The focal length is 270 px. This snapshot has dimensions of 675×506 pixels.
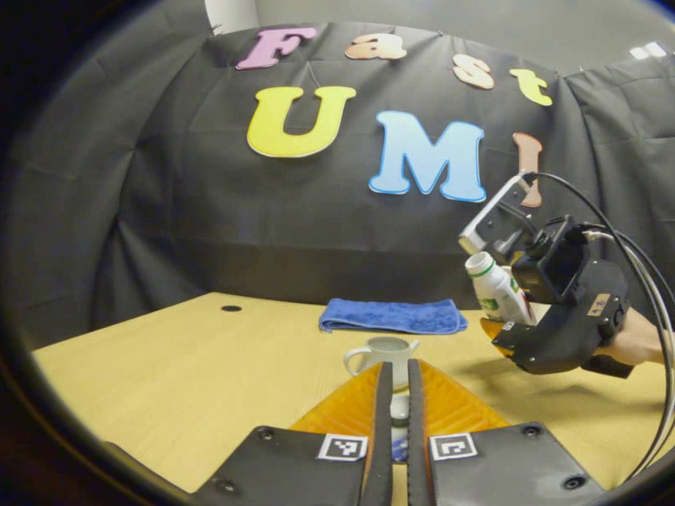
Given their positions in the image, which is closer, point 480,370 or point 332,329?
point 480,370

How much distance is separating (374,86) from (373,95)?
0.051m

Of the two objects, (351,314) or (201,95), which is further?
(201,95)

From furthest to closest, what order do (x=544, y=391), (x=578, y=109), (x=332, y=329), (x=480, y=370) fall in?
(x=578, y=109) → (x=332, y=329) → (x=480, y=370) → (x=544, y=391)

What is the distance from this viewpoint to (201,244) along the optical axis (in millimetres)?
759

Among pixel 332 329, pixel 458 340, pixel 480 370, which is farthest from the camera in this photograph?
pixel 332 329

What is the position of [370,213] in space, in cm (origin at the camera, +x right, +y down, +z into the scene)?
(8.9, -12.6, 72.6)

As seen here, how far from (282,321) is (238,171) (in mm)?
505

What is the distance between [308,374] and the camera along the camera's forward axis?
345mm

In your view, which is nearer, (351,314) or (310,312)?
(351,314)

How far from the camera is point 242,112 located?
2.384 feet

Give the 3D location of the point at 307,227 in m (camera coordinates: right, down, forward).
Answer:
(-0.087, -0.081, 0.739)

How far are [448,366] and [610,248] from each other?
786mm

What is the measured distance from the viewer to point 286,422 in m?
0.224

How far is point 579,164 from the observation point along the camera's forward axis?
63.0cm

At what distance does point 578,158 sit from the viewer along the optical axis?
0.631 meters

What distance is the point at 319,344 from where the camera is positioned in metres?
0.470

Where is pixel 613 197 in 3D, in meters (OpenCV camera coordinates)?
(0.963, -0.231, 0.521)

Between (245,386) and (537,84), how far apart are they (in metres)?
1.495

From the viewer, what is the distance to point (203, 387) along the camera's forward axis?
269 mm

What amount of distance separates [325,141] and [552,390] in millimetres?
847

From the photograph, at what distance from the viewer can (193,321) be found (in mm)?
517

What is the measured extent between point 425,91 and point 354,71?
0.273 metres
